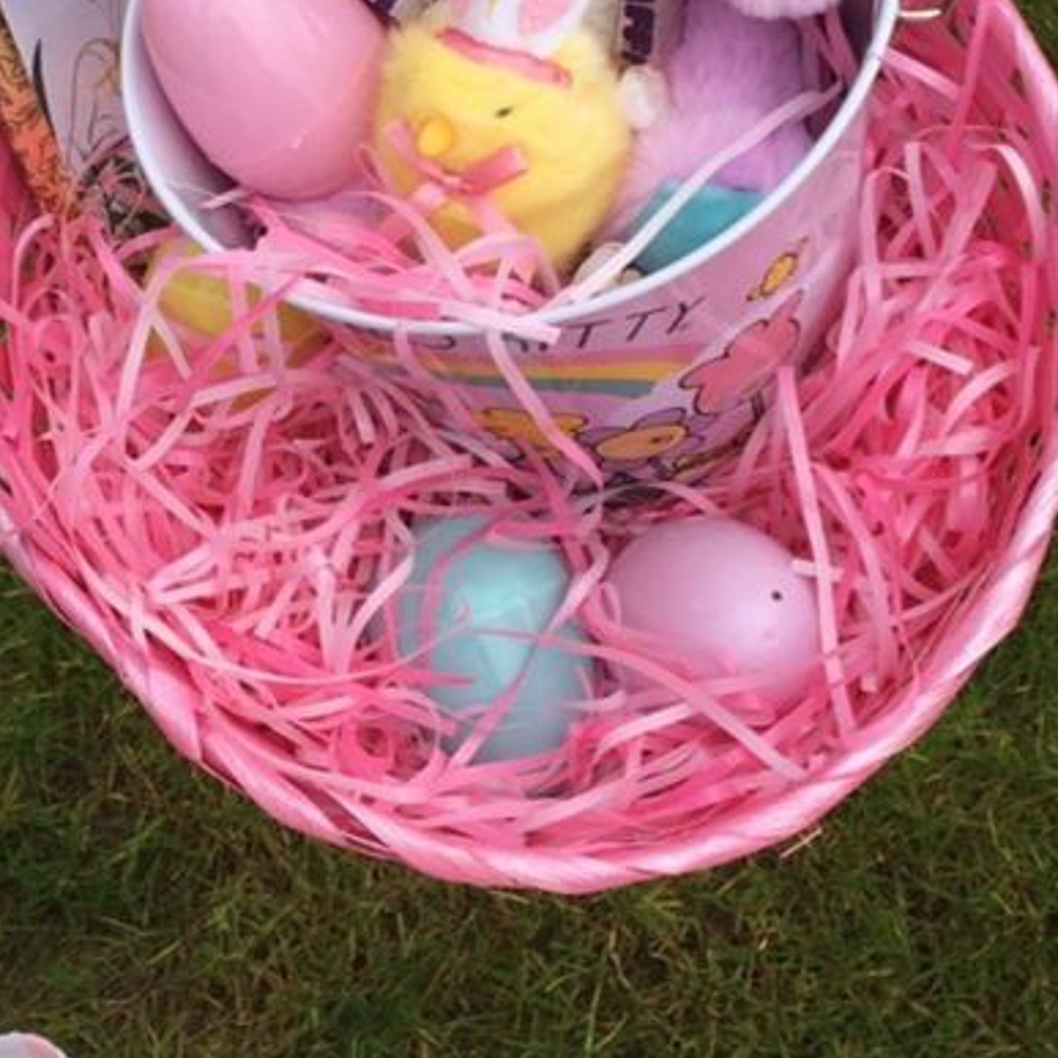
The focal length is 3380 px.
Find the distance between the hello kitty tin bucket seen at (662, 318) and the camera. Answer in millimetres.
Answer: The camera is 789 mm from the hello kitty tin bucket seen at (662, 318).
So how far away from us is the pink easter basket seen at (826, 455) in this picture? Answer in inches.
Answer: Looks like 34.5 in.
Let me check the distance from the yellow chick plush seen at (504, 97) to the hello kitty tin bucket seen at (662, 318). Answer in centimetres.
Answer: 6.6 cm or so.
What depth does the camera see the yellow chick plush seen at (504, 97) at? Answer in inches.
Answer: The depth is 31.8 in.
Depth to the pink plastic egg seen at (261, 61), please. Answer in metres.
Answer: 0.819 m.
